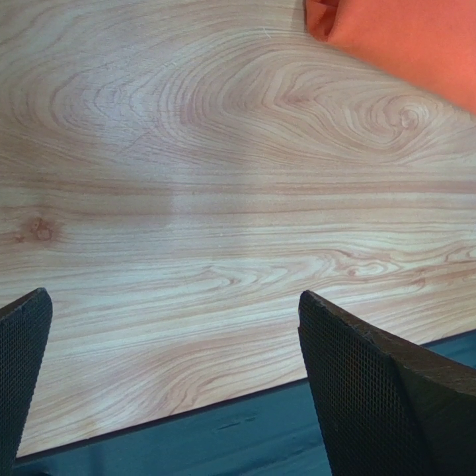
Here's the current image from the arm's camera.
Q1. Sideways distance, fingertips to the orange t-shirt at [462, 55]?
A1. 5.3 inches right

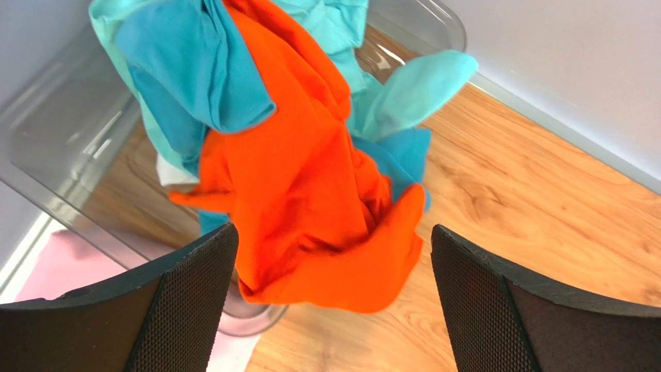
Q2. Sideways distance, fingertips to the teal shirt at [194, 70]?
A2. 4.2 inches left

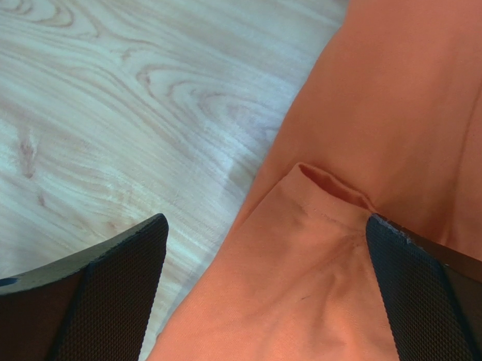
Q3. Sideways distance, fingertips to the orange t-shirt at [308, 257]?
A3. 0.8 inches right

